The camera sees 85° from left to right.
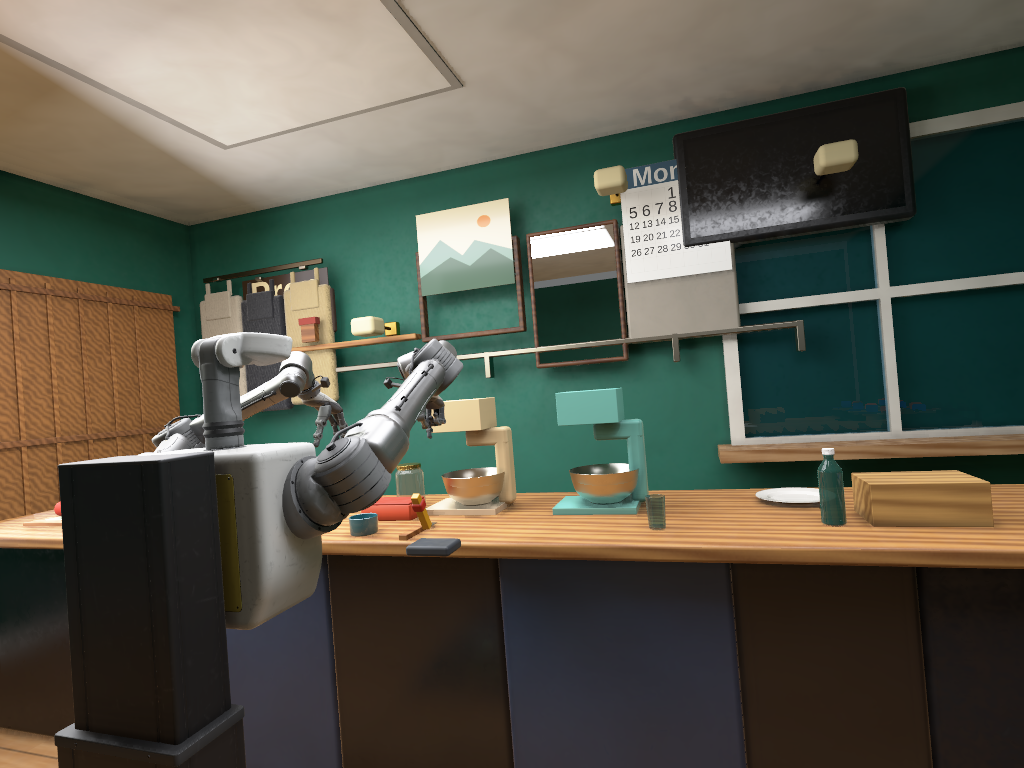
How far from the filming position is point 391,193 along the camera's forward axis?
13.838 ft

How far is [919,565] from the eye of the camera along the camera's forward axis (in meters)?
1.37

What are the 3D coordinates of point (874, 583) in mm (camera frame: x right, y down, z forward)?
(947, 521, 1461)

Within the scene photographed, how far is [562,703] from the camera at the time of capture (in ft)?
5.66

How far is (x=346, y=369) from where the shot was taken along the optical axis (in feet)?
13.77

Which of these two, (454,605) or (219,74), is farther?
(219,74)

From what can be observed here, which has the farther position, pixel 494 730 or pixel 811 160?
pixel 811 160

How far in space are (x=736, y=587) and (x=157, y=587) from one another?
1405 mm

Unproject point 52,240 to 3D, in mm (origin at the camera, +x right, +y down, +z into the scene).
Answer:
(-3110, -971, 3784)

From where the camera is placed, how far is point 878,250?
3.17 m

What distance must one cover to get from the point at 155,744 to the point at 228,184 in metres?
4.10

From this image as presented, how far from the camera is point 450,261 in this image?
153.83 inches

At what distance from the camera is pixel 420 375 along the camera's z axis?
1.16m

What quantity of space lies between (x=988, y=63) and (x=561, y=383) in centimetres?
297.0

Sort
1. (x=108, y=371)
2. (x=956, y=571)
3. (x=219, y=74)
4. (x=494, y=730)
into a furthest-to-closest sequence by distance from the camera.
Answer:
1. (x=108, y=371)
2. (x=219, y=74)
3. (x=494, y=730)
4. (x=956, y=571)

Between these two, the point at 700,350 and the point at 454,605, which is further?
the point at 700,350

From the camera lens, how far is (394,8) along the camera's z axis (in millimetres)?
2334

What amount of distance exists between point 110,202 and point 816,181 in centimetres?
485.1

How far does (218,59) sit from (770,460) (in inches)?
135.66

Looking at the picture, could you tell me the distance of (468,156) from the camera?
12.694 feet

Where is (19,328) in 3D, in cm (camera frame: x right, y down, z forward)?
(-307.9, -34.7, 349.6)

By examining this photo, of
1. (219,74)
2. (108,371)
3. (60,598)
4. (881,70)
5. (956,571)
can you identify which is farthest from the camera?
(108,371)

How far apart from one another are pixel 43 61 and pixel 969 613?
3.97 metres
